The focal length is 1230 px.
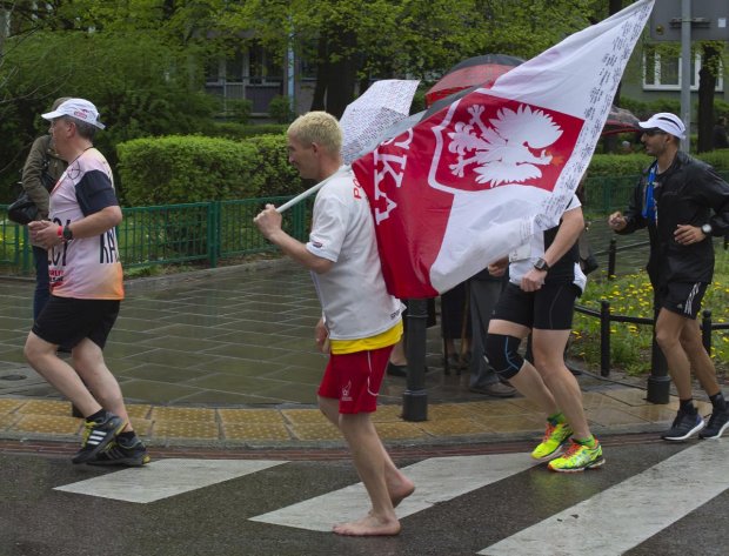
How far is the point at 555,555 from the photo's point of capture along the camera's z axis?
4992 mm

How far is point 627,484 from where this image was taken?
6.12 m

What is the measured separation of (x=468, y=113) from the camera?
17.5ft

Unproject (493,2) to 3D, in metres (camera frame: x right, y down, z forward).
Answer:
(2.33, -4.99, 22.27)

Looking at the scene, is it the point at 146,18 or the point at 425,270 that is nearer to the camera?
the point at 425,270

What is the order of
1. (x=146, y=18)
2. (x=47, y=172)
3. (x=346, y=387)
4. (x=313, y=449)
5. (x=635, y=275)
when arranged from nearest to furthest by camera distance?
(x=346, y=387) < (x=313, y=449) < (x=47, y=172) < (x=635, y=275) < (x=146, y=18)

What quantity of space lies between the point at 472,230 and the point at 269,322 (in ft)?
19.6

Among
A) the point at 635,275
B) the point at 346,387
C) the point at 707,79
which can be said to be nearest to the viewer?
the point at 346,387

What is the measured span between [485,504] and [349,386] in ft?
3.71

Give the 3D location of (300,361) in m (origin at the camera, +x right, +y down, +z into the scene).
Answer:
(-0.48, 0.63, 9.22)

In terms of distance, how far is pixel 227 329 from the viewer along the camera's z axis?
34.8ft

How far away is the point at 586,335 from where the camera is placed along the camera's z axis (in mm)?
9922

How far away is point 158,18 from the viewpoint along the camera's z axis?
26781mm

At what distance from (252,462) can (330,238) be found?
2.06 meters

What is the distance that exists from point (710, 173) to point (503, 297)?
1428 millimetres

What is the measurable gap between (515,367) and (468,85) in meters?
3.17

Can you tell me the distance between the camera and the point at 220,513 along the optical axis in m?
5.57

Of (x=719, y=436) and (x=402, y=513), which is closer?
(x=402, y=513)

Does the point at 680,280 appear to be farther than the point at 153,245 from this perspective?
No

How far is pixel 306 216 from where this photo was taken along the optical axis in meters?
16.8

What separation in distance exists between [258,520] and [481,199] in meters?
1.73

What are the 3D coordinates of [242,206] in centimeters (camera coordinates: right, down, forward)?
(-153, -90, 1545)

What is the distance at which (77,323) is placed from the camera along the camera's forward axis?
621 centimetres
